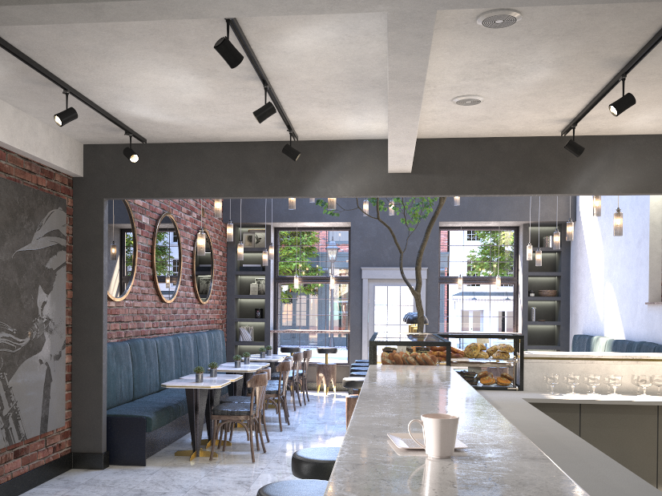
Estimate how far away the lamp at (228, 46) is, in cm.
358.0
